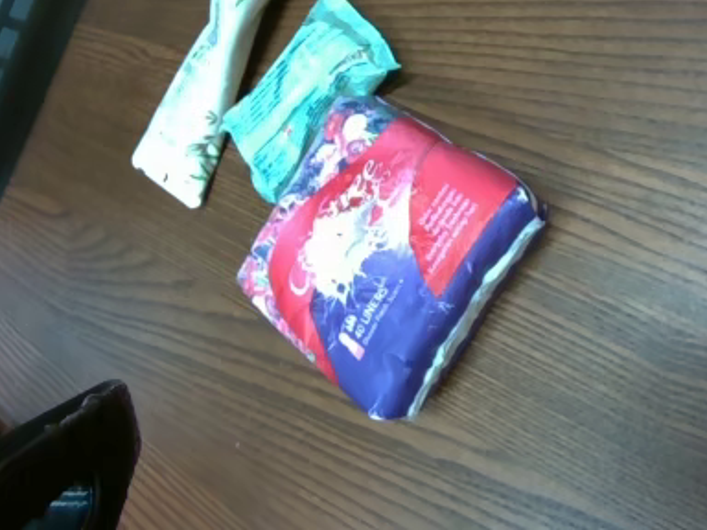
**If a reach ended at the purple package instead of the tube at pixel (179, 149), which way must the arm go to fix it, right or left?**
left

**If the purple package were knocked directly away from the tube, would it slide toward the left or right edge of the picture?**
right

